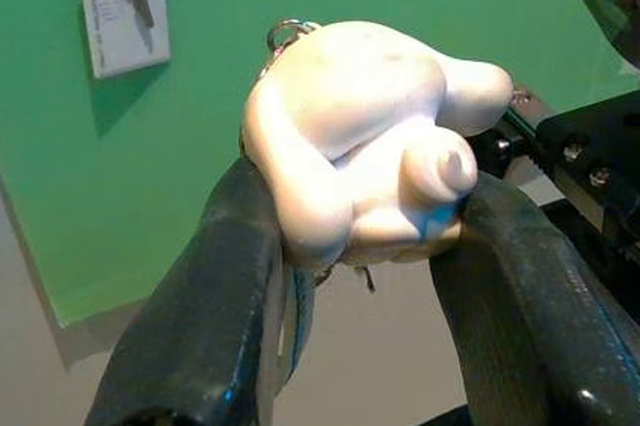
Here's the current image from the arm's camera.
As the crow flies, the cream-coloured charm seen at (358, 120) to the white card seen at (123, 44) is 0.322 m.
Relative to the camera, the white card sits at a depth of 0.377 m.
The span of the cream-coloured charm from edge to edge is 0.035 m.
The z-distance from the camera to the cream-coloured charm is 0.088 m.
